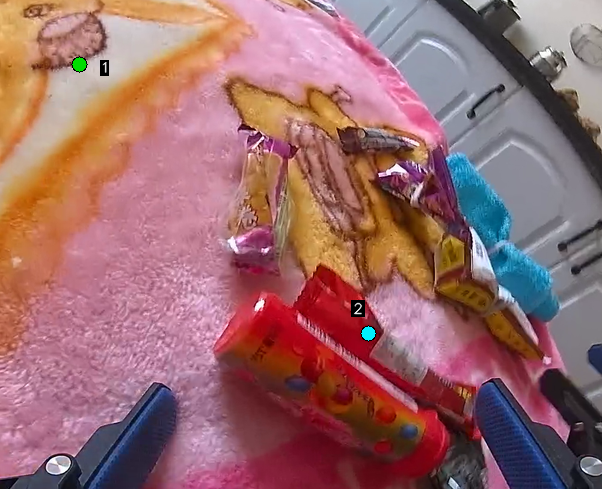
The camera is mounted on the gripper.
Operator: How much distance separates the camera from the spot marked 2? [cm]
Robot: 14.6 cm
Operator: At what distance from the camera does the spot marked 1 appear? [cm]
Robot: 16.1 cm
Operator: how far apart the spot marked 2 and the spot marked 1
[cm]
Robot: 20.5 cm
